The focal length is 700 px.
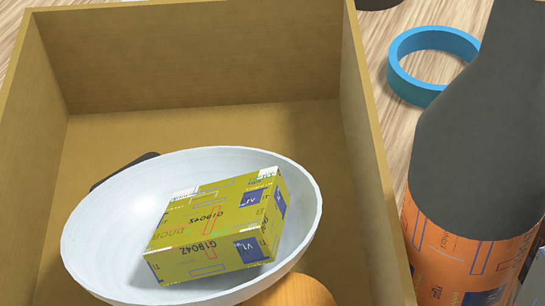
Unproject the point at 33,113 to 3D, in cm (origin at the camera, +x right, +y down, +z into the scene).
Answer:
(-18.5, -3.0, 54.2)

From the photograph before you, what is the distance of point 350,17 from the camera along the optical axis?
53.4 cm

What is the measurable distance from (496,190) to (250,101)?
33.9cm

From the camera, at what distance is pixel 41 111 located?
56.1 cm

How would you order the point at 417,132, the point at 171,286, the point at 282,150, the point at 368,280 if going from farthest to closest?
1. the point at 282,150
2. the point at 368,280
3. the point at 171,286
4. the point at 417,132

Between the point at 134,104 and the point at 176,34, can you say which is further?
the point at 134,104

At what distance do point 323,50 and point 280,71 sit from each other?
4.3 centimetres

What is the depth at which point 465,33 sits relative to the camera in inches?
26.17

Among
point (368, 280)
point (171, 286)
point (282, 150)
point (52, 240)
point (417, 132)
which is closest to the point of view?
point (417, 132)

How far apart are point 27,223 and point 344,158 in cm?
25.8

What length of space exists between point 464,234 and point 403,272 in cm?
4.3

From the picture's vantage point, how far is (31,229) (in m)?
0.52

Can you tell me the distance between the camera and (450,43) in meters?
0.68

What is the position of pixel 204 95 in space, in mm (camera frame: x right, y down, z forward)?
(-62, -52, 631)

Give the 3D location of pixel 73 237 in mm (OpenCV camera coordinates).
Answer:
(-135, 58, 475)

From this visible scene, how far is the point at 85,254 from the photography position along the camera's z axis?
47.5 centimetres

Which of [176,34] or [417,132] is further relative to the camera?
[176,34]

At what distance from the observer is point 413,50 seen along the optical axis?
2.243 ft

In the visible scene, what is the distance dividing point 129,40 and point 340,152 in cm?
20.0

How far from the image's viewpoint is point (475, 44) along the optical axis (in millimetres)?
653

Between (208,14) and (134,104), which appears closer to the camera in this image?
(208,14)

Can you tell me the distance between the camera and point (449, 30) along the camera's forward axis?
668 mm

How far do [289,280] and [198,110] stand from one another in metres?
0.24
